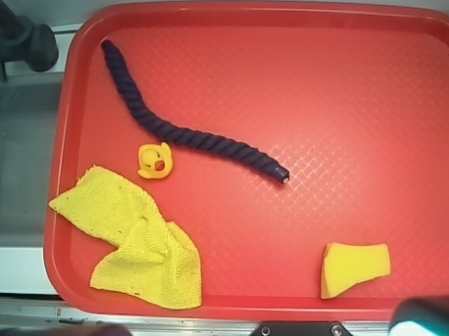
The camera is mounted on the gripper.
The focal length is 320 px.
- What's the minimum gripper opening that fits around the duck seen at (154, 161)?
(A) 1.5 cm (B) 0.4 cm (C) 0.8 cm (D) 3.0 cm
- (D)
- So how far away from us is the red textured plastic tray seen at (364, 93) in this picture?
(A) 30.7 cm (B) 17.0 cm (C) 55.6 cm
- (A)
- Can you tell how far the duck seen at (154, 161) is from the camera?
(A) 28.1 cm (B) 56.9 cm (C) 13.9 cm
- (A)
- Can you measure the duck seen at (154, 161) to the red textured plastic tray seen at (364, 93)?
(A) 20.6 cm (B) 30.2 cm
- (A)
